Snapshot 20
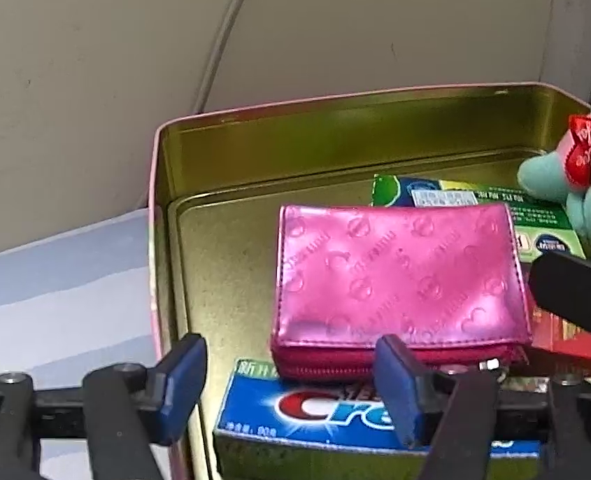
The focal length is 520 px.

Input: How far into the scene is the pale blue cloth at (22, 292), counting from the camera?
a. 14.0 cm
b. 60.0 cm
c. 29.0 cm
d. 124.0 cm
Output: c. 29.0 cm
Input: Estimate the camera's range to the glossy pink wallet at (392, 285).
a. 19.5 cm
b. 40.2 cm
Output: a. 19.5 cm
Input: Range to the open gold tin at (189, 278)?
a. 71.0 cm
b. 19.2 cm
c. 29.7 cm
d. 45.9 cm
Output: c. 29.7 cm
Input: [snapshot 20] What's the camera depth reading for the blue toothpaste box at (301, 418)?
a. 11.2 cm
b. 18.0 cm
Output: b. 18.0 cm
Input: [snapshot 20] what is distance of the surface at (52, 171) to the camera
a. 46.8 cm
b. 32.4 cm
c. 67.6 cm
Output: b. 32.4 cm
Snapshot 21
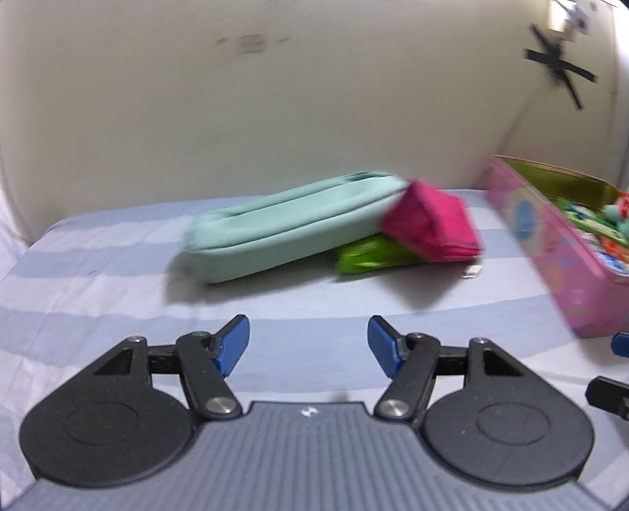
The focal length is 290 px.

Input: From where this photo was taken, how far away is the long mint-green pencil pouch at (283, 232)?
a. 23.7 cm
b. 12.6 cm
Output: a. 23.7 cm
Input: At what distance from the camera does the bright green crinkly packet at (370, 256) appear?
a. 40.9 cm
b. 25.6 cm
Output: b. 25.6 cm
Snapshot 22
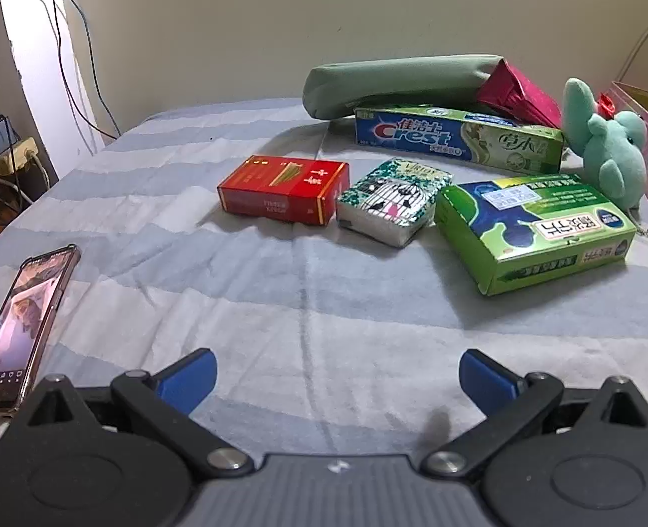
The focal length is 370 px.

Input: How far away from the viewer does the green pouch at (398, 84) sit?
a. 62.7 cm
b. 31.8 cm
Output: b. 31.8 cm
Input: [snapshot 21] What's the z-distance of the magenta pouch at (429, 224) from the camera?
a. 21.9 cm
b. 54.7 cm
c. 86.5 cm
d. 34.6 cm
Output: a. 21.9 cm
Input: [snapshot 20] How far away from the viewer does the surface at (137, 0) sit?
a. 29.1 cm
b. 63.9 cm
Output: a. 29.1 cm
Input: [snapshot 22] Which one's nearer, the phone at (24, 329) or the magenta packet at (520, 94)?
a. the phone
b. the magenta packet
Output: a. the phone
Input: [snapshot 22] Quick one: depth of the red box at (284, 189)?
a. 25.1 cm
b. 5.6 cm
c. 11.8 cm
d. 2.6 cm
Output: a. 25.1 cm
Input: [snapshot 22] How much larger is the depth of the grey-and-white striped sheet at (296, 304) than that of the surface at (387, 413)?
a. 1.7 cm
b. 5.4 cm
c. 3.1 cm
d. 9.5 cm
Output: b. 5.4 cm
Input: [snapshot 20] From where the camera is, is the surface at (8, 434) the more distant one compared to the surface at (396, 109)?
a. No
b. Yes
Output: a. No
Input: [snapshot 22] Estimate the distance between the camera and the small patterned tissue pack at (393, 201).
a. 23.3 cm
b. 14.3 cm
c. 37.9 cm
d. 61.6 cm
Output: a. 23.3 cm
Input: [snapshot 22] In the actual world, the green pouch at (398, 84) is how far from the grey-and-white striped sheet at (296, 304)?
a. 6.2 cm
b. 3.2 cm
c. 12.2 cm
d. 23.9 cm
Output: d. 23.9 cm
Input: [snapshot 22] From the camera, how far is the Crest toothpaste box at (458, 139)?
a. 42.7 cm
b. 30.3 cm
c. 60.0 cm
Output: b. 30.3 cm
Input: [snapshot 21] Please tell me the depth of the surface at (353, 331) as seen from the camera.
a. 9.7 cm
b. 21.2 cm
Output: b. 21.2 cm
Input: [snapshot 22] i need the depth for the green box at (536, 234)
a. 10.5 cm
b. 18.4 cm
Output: b. 18.4 cm
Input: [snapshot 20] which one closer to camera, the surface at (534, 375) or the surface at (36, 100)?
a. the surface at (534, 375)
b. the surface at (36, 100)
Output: a. the surface at (534, 375)
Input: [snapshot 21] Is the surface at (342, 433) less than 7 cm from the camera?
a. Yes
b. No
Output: a. Yes
